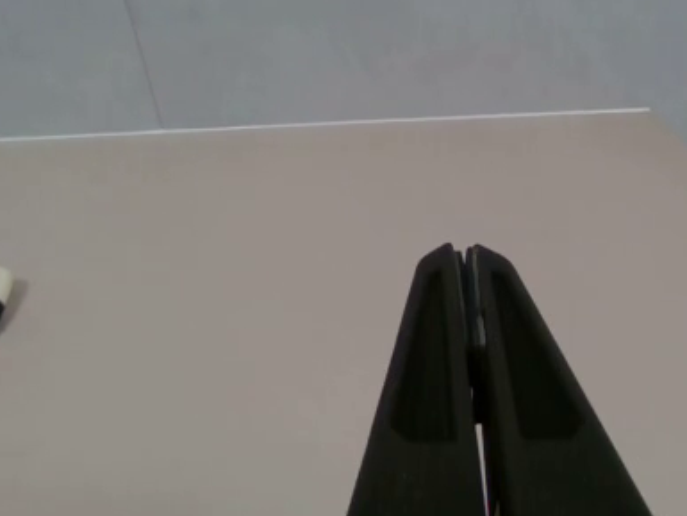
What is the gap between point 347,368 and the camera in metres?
0.392

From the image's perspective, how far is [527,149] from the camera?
64.0 centimetres

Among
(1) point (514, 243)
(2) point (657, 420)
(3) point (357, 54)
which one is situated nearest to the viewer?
(2) point (657, 420)

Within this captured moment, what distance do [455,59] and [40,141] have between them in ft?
1.659

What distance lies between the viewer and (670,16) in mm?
647

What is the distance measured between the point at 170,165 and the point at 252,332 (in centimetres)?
30.9

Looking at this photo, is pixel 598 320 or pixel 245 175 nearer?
pixel 598 320

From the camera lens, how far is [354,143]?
0.685 m

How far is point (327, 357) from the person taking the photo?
403 mm

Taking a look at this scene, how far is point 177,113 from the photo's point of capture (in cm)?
75.1

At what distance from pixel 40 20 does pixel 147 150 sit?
174 millimetres

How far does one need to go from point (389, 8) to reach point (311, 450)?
20.09 inches

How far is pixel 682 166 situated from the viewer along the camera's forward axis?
58.3 cm

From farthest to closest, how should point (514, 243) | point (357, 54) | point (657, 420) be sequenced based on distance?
point (357, 54)
point (514, 243)
point (657, 420)

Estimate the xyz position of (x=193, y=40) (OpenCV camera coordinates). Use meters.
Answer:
(-0.166, -0.246, 0.696)

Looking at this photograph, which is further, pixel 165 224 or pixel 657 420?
pixel 165 224

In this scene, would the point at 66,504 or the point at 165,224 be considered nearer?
the point at 66,504

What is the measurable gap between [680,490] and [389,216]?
0.332 metres

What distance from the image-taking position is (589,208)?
52.8cm

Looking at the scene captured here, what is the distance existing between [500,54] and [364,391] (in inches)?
19.04

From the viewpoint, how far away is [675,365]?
36.3 centimetres

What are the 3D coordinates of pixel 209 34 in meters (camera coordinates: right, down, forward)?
(-0.147, -0.251, 0.690)

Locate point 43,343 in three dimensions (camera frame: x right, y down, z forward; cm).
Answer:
(-21.2, 6.2, 44.8)
